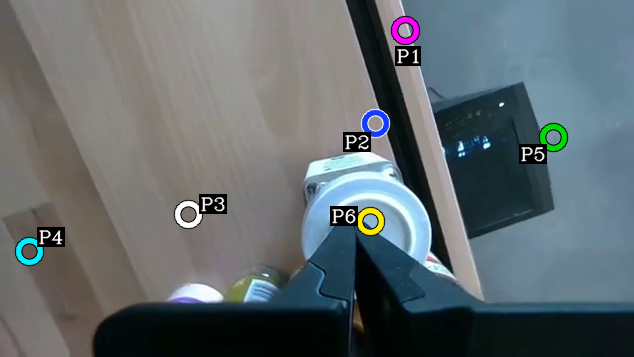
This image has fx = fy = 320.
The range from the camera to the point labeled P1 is twenty-three centimetres.
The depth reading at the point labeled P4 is twenty-six centimetres.
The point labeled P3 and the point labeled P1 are twenty centimetres apart.
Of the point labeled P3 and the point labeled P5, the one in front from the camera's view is the point labeled P3.
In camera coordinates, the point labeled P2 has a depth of twenty centimetres.
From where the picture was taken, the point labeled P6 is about eleven centimetres away.
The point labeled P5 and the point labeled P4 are one hundred twenty-eight centimetres apart.
